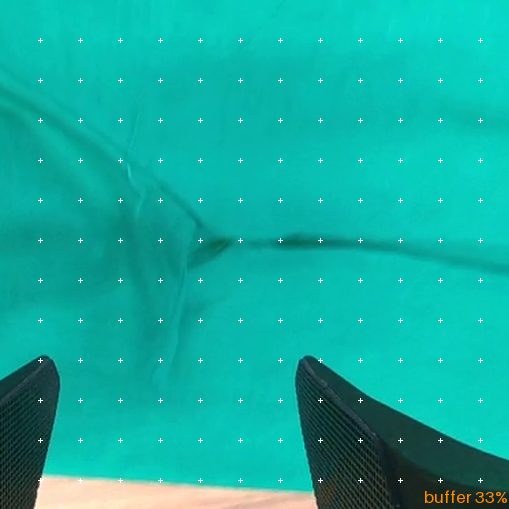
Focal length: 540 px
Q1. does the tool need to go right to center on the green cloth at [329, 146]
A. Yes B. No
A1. A

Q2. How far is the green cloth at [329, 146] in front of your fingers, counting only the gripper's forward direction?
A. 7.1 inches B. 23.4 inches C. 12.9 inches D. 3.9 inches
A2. D

